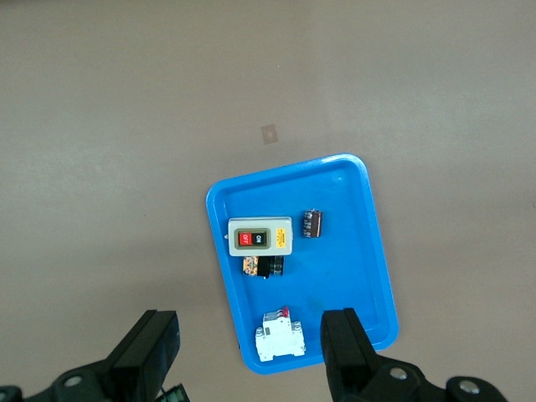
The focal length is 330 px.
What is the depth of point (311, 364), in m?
0.533
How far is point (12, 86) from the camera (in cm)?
54.1
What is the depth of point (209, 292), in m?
0.561
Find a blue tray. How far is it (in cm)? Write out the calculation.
Position in the image: (336, 271)
Edges: (225, 282), (381, 246)
Size in pixels = √((381 − 225)² + (282 − 246)²) = 160 px
Real size ≈ 25.8 cm
Distance from the camera = focal length × real size ÷ size in pixels = 330 × 25.8 ÷ 160 = 53.2 cm
